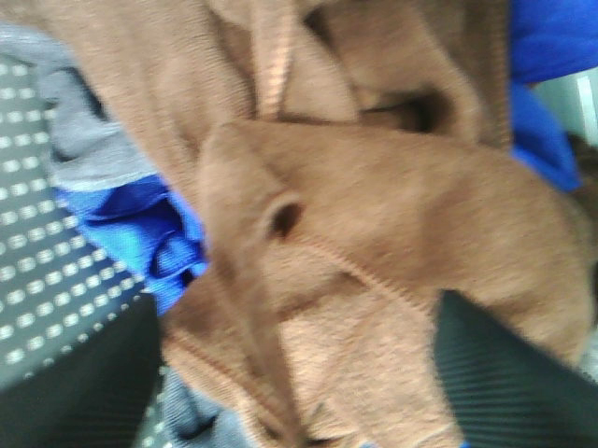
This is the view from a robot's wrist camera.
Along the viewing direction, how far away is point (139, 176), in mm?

219 mm

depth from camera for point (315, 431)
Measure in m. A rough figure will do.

0.17 m

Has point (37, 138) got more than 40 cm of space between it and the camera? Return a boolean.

False

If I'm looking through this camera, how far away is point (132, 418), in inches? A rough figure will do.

4 in

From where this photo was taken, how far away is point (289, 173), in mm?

150 mm

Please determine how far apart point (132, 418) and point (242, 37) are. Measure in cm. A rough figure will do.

13 cm

